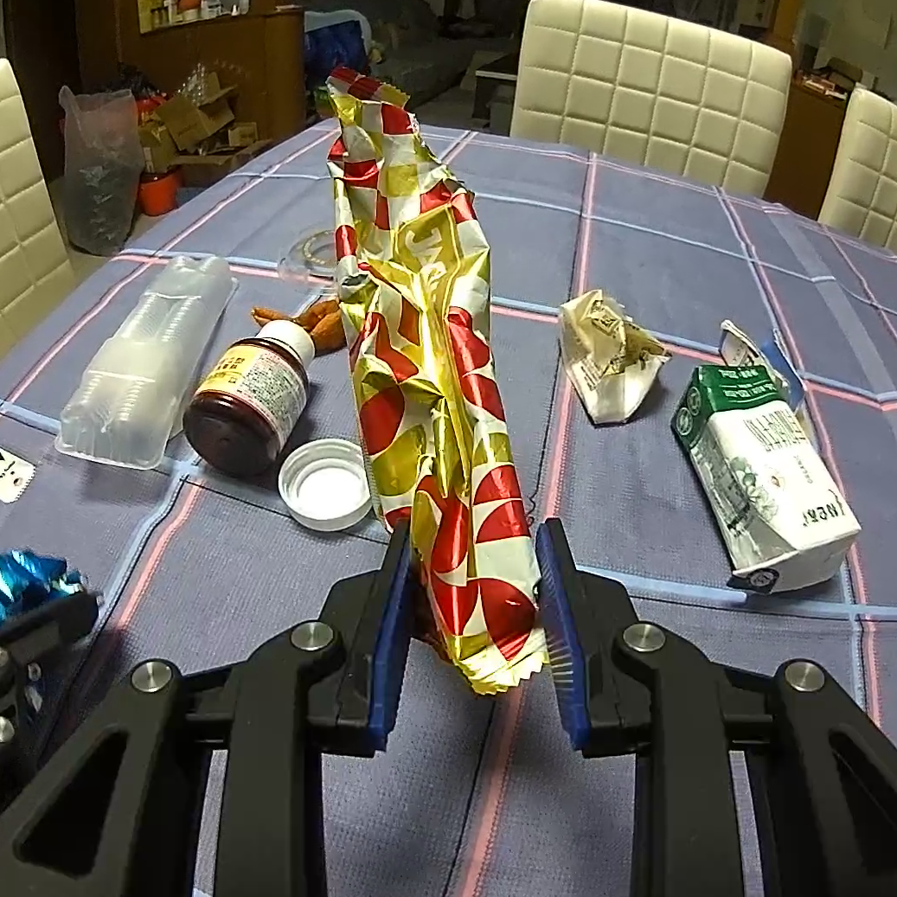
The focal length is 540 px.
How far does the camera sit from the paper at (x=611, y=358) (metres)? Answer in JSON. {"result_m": 0.256}
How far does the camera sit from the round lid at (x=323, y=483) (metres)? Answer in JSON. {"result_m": 0.214}
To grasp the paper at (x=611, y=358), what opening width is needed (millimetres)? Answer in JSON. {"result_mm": 45}
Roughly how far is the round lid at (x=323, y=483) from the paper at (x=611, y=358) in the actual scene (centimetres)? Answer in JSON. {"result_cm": 14.7}
